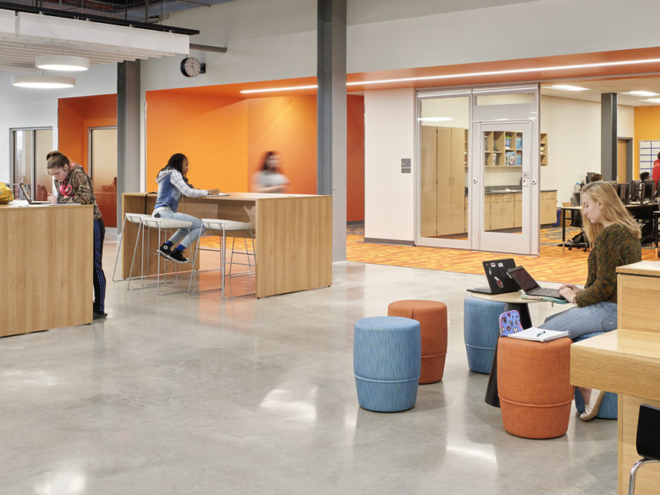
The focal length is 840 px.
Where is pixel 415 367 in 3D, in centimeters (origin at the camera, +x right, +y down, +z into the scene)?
(46, 64, 447)

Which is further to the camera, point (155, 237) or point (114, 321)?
point (155, 237)

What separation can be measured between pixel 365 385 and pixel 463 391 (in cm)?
69

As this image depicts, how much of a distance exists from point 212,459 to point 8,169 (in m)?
15.8

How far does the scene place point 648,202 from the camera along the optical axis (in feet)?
40.4

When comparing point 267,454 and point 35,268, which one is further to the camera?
point 35,268

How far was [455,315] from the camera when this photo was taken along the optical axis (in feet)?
23.7

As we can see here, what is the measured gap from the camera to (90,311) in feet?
23.7

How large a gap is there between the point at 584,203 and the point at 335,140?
23.6 ft

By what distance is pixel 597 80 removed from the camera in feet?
40.2

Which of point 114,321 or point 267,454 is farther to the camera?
point 114,321

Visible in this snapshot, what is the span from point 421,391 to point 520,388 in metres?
1.01

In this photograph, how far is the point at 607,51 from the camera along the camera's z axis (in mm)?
8985

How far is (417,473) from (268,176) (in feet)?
33.5

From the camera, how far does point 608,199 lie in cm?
415

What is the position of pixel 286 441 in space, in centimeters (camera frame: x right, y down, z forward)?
(-20, 92, 403)

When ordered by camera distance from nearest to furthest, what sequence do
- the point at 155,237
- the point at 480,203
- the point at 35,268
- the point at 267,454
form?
the point at 267,454 < the point at 35,268 < the point at 155,237 < the point at 480,203

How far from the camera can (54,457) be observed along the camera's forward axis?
3877mm

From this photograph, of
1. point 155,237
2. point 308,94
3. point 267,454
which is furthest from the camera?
point 308,94

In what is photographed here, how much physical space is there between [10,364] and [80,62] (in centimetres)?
498

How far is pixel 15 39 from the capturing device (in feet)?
34.0

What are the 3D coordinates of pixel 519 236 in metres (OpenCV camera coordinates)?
(2.79, -0.16, 12.19)

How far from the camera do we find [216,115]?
15791 mm
